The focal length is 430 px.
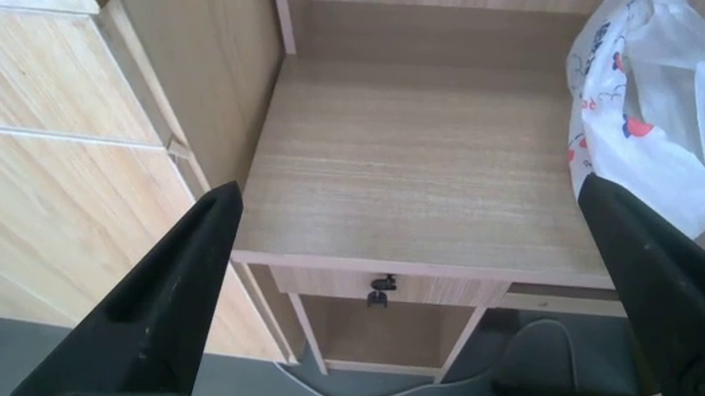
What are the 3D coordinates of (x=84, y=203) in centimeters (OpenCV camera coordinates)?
(-28.5, 0.6, 46.9)

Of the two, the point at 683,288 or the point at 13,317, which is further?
the point at 13,317

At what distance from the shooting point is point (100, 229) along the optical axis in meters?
0.516

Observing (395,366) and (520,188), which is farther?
(395,366)

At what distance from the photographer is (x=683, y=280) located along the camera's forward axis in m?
0.084

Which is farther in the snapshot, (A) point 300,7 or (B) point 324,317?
(B) point 324,317

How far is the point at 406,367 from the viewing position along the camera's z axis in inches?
35.41

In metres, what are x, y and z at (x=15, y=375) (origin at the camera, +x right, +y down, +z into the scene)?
(-0.802, 0.423, 1.040)

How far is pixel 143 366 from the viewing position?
77mm

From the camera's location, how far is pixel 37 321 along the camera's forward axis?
3.560 ft

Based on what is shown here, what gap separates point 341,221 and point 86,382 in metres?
0.375

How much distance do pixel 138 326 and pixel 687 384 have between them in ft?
0.348

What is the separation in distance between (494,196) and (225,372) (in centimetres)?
82.5

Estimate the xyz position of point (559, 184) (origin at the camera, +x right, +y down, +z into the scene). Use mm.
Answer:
(229, -15, 470)

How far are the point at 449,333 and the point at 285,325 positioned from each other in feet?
1.011

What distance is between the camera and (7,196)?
0.489 metres

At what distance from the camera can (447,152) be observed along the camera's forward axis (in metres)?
0.497

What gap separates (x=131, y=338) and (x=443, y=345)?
863mm

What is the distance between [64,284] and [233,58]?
1.720 feet

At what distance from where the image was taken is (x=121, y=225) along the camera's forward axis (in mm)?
501

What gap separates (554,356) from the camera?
99.0 cm

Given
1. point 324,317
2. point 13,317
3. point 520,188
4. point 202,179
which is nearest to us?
point 202,179

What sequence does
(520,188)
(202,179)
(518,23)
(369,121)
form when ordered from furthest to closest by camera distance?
(518,23) > (369,121) > (520,188) > (202,179)
